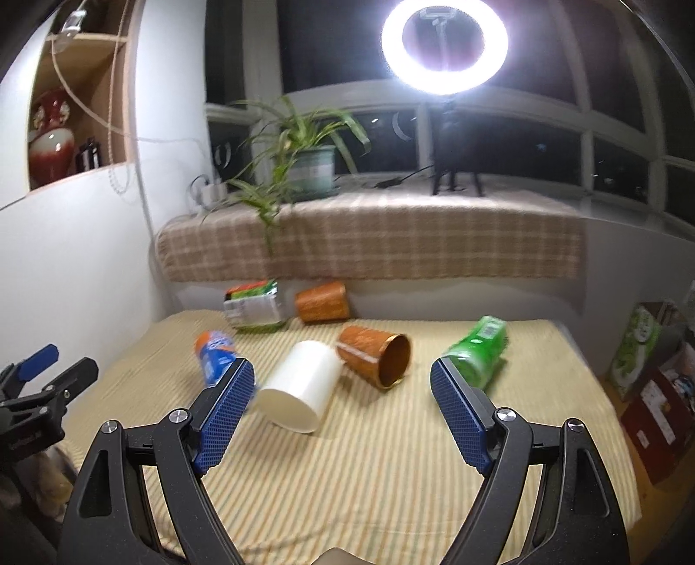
what depth is the striped tablecloth near 369,478 at
[1] 32 cm [2] 9 cm [3] 14 cm [4] 21 cm
[4]
what depth is the white cup near 299,387 at
[1] 25 cm [2] 4 cm [3] 14 cm [4] 8 cm
[1]
what depth is the orange cup near 375,354 at
[1] 30 cm [2] 44 cm [3] 65 cm [4] 20 cm
[1]
what depth is the spot at pixel 567,345 at
[1] 8 cm [2] 16 cm [3] 32 cm
[3]
